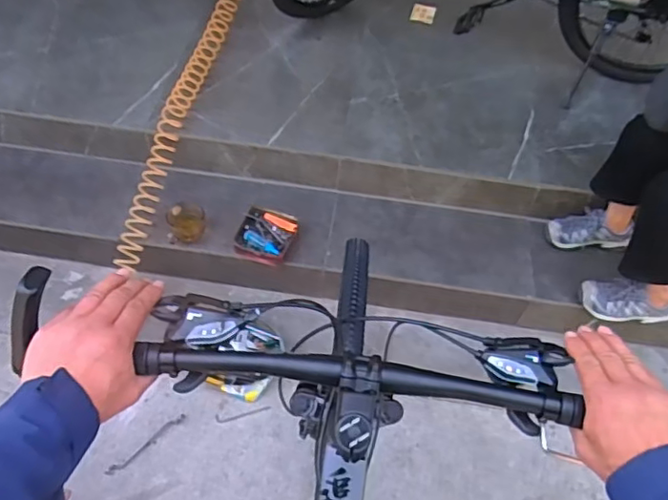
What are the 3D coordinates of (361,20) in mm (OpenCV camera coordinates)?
(95, -804, 1995)

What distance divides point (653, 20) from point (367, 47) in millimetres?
877

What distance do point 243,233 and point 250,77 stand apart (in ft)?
1.716

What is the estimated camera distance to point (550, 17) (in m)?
1.767

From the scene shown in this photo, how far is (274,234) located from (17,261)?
2.476 feet

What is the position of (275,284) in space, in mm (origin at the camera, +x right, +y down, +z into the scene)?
(-170, 101, 1654)

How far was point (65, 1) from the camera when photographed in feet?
6.350

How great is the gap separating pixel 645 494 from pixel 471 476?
102.5cm

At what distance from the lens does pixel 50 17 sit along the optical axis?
1.887 m

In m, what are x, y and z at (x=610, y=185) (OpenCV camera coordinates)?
(0.725, -0.169, 1.494)

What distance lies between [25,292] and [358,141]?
50.10 inches

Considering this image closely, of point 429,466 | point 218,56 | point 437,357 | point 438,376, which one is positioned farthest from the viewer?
point 218,56

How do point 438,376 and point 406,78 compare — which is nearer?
point 438,376

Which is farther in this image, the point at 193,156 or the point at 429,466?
the point at 193,156

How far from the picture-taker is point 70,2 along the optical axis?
1.937m

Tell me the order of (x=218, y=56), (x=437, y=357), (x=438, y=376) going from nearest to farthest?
(x=438, y=376) < (x=437, y=357) < (x=218, y=56)

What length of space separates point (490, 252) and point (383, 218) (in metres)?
0.325

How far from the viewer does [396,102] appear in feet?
5.860

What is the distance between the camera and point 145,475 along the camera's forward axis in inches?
54.62

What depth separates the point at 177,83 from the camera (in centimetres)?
169.5

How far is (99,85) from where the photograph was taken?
1710mm

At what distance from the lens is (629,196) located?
1474 mm
